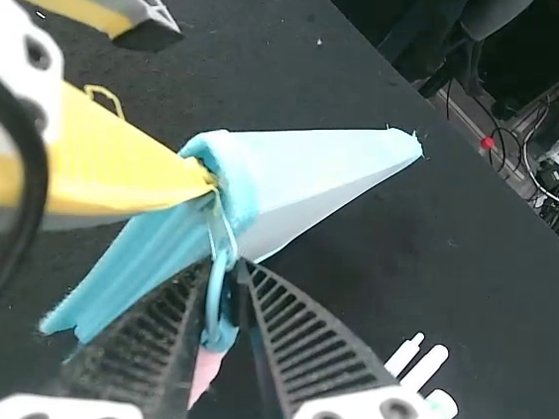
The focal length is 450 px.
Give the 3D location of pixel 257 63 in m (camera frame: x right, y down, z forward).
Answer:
(-0.020, -0.128, 0.394)

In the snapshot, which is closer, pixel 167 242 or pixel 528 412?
pixel 167 242

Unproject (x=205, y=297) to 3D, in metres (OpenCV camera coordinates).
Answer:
(-0.021, 0.025, 0.127)

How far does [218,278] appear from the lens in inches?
5.15

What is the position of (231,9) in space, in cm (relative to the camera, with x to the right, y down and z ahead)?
(-4.4, -18.4, 40.8)

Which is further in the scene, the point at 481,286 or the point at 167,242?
the point at 481,286

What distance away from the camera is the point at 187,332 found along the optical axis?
10.8 centimetres

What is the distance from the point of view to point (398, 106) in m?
0.428

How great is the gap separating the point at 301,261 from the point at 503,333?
174 mm

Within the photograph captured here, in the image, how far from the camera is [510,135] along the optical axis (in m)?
1.436

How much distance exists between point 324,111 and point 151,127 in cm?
15.2

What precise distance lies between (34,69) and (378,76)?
1.297ft

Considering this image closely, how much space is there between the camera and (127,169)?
0.102m

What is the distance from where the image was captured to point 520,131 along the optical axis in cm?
145.2

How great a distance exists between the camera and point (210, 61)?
1.242ft

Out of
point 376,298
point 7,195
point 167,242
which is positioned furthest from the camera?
point 376,298

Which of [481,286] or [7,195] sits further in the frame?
[481,286]

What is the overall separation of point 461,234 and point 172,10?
315mm

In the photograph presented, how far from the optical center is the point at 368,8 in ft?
2.234

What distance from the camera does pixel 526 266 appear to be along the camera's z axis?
1.320ft

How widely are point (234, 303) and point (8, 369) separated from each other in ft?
0.666

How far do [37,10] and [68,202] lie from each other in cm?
33.8

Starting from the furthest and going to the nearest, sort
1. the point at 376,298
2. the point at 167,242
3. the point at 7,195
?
the point at 376,298 → the point at 167,242 → the point at 7,195
